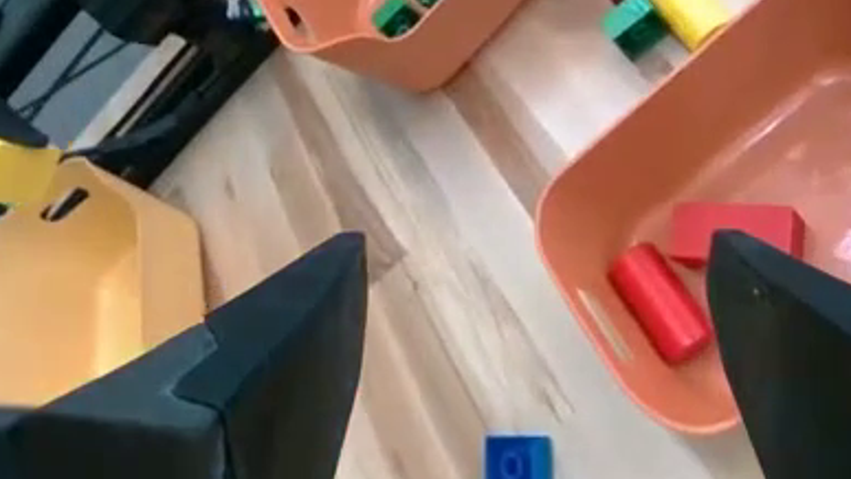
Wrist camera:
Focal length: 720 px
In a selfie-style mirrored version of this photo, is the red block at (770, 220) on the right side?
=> No
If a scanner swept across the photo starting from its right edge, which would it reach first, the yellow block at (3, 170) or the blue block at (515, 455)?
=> The blue block
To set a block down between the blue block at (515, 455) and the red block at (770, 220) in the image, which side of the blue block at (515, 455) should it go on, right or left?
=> Right
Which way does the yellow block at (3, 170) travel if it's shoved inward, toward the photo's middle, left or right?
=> Right
